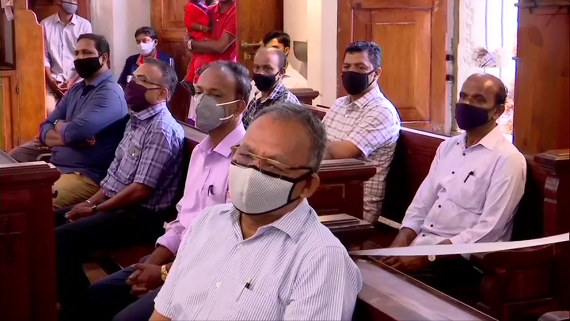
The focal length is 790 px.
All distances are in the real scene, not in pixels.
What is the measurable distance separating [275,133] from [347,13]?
3423 mm

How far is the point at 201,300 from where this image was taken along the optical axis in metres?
1.71

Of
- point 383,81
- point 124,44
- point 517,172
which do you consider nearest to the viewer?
point 517,172

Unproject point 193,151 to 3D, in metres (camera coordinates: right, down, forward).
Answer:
(-0.31, -0.03, 2.66)

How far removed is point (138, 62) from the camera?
705cm

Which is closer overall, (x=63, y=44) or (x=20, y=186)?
(x=20, y=186)

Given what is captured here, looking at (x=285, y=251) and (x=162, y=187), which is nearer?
(x=285, y=251)

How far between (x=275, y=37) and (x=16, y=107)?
225cm

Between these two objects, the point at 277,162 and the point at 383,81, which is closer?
the point at 277,162

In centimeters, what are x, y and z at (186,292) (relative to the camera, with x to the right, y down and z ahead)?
(-22, 29, 174)

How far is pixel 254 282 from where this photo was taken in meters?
1.62

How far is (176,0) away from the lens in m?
7.52

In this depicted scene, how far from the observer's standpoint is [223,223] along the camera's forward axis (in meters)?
1.79

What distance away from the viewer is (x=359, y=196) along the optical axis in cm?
263

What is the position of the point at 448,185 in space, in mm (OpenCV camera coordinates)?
(581, 90, 2816)

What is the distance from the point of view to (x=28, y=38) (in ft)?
20.6

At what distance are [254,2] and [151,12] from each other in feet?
6.74

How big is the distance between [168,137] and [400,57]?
2315 millimetres

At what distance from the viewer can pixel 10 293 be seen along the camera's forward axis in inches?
104

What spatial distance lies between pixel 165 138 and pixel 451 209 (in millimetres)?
1196

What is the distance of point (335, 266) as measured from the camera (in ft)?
5.17

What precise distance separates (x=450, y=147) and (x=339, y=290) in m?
1.47

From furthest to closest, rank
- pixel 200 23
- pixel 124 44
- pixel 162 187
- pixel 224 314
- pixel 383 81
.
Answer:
pixel 124 44 > pixel 200 23 > pixel 383 81 > pixel 162 187 > pixel 224 314
